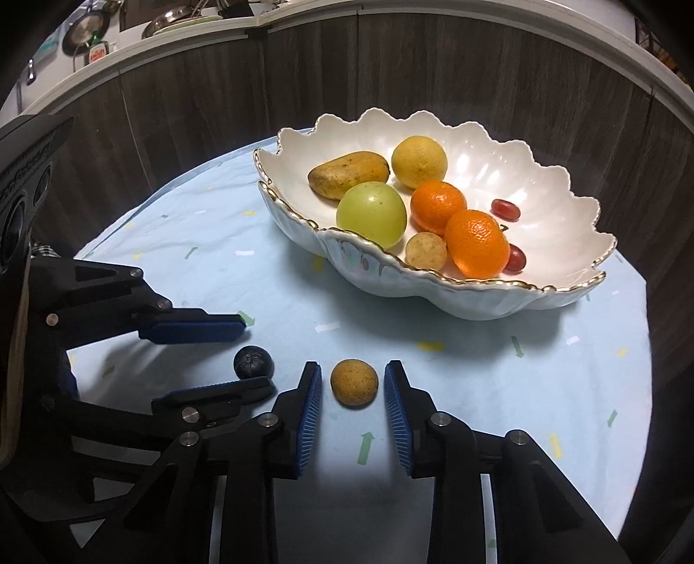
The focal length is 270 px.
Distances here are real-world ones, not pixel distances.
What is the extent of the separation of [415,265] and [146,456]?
195mm

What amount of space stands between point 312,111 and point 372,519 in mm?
802

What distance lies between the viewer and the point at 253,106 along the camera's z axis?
644mm

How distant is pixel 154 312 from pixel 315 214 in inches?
5.48

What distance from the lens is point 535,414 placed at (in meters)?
0.110

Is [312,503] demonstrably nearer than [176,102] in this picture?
Yes

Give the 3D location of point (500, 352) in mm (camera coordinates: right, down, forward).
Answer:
(87, 31, 137)

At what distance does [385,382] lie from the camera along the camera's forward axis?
120mm

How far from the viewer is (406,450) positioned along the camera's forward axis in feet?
0.231

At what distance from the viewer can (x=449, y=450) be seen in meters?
0.060

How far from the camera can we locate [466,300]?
100 millimetres

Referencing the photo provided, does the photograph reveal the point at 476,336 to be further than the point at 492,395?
Yes

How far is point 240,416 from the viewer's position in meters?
0.114

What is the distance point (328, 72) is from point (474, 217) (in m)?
0.616

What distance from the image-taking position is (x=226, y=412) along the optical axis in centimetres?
9.8

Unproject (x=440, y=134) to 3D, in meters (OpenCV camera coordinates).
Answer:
(0.104, -0.191, 0.257)

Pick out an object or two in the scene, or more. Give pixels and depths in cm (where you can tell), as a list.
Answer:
- bowl (433, 295): 11.0 cm
- white counter (303, 18)
- tan fruit (353, 382): 11.4 cm

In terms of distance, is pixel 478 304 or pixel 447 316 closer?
pixel 478 304
